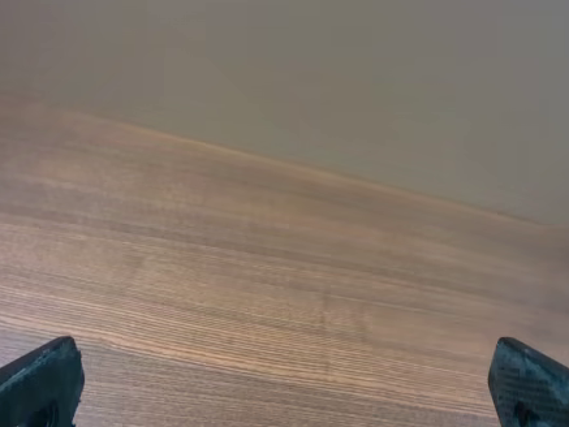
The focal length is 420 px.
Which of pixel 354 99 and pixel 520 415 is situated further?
pixel 354 99

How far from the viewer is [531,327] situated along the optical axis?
42.8 centimetres

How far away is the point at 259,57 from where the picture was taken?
0.542m

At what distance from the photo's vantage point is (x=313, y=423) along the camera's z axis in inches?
10.89

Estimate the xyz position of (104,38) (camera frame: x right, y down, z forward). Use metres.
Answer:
(-0.227, -0.221, 0.532)

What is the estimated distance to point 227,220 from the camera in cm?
45.1

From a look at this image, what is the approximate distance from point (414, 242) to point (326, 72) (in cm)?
24.6

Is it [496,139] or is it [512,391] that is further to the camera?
[496,139]

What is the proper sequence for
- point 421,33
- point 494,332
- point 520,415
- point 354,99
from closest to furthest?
point 520,415
point 494,332
point 421,33
point 354,99

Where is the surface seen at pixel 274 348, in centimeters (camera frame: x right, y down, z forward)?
(-0.8, 10.2, 32.2)

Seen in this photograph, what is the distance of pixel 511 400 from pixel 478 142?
1.895ft

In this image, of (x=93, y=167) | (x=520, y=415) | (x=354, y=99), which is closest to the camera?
(x=520, y=415)

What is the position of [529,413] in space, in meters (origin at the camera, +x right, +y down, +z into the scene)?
(0.048, 0.039, 0.081)

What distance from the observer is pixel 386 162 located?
0.617 meters

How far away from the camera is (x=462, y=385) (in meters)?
0.337

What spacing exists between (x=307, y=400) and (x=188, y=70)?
433 mm

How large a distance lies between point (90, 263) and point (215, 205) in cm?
15.6

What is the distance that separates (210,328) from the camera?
321 mm

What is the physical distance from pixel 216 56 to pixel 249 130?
10.7 centimetres

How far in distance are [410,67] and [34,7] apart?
475mm

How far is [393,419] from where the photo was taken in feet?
0.964

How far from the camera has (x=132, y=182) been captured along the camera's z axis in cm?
46.5

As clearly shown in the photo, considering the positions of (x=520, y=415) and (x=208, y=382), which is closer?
(x=520, y=415)
